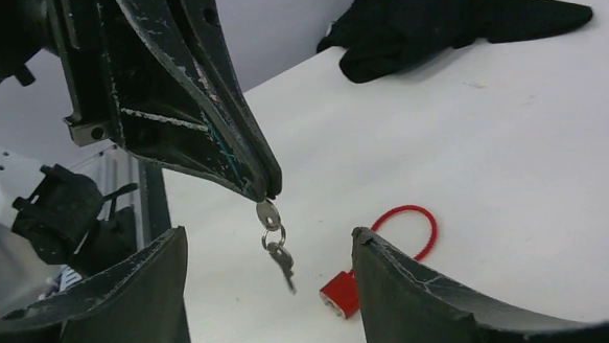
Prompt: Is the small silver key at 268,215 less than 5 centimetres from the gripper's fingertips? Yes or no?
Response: yes

